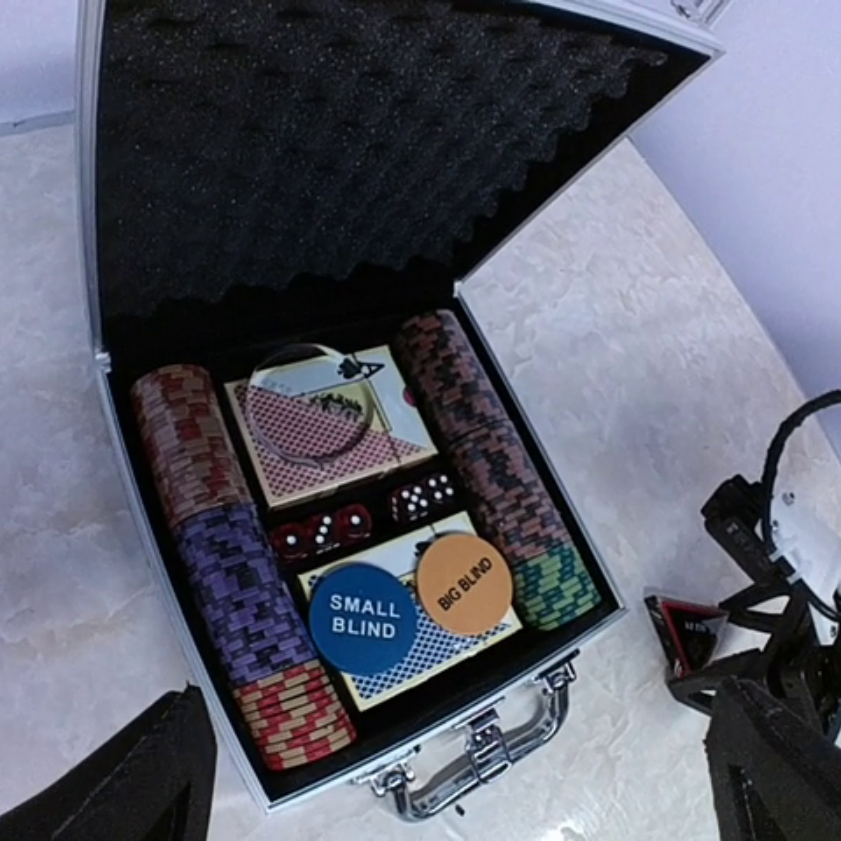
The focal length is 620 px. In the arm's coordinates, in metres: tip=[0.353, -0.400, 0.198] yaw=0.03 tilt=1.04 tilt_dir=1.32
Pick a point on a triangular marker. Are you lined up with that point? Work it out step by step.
Triangular marker: at (685, 635)
Spot straight below the gripper: (298, 734)
Error right in the image ≈ 0.234 m
Error up in the image ≈ 0.052 m
Image right, in the arm's axes = (cos(yaw), sin(yaw)) = (cos(0.03), sin(0.03)) = (1.000, 0.030)
Image up, in the arm's axes = (-sin(yaw), cos(yaw)) = (-0.030, 1.000)
Move = error right · image right + error up · image up = 0.234 · (1.000, 0.030) + 0.052 · (-0.030, 1.000) = (0.232, 0.059) m
New position = tip + move = (0.353, -0.400) + (0.232, 0.059) = (0.585, -0.341) m
Length of the move = √(0.232² + 0.059²) = 0.239 m
Lined up (within 0.02 m)? 0.239 ≥ 0.02, so no
